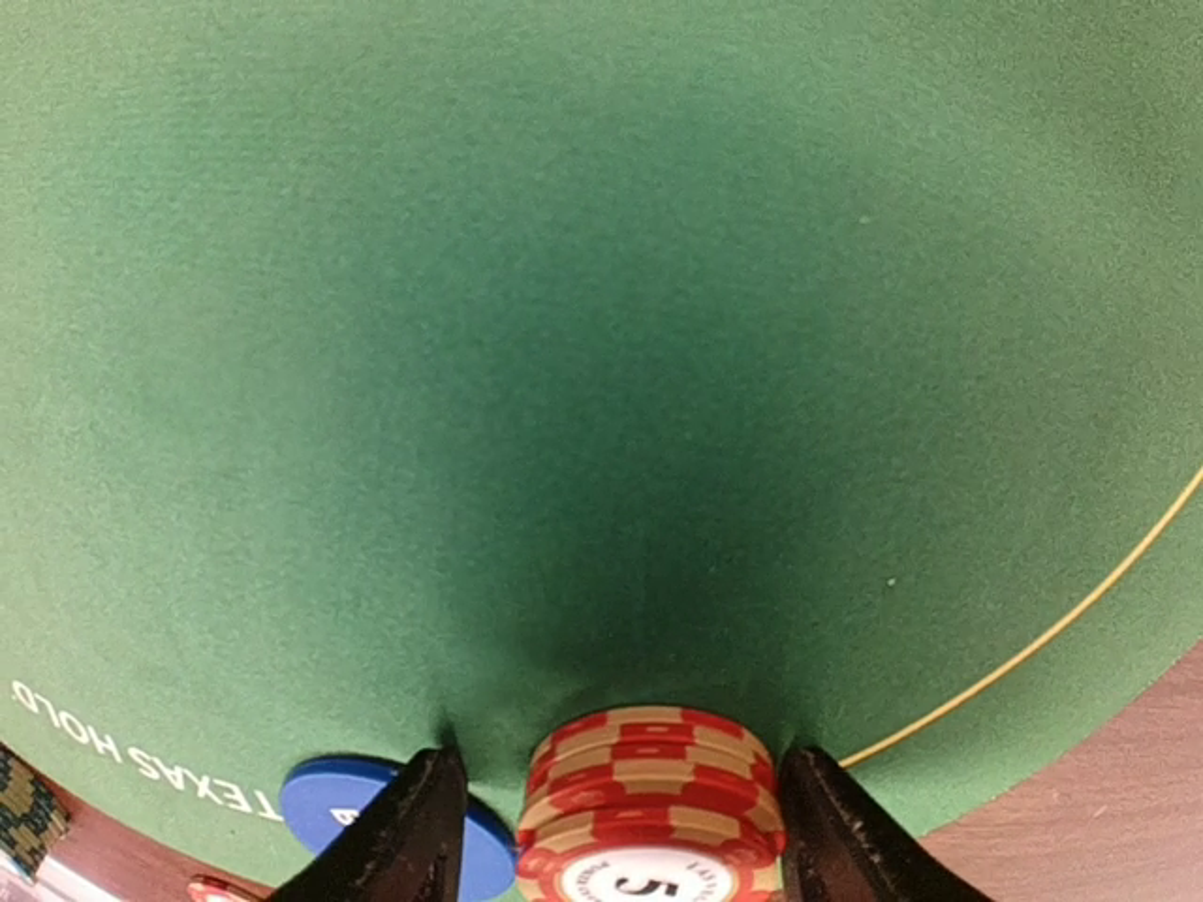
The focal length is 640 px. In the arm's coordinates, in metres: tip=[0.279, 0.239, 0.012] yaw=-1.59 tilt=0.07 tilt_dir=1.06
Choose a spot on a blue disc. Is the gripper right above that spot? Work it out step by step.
Blue disc: pixel (328, 790)
Going straight down, the gripper lands at: (621, 788)
Offset right in the image ≈ -0.053 m
Offset up in the image ≈ -0.007 m
Image right, in the arm's axes = (cos(yaw), sin(yaw)) = (cos(-1.59), sin(-1.59)) = (-0.019, -1.000)
Image up, in the arm's axes = (-sin(yaw), cos(yaw)) = (1.000, -0.019)
Move = offset right · image right + offset up · image up = -0.053 · (-0.019, -1.000) + (-0.007) · (1.000, -0.019) = (-0.006, 0.053) m
Goal = tip + move = (0.279, 0.239) + (-0.006, 0.053) = (0.273, 0.292) m
Distance to move = √((-0.006)² + 0.053²) = 0.053 m
Lined up (within 0.02 m)? 0.053 ≥ 0.02, so no
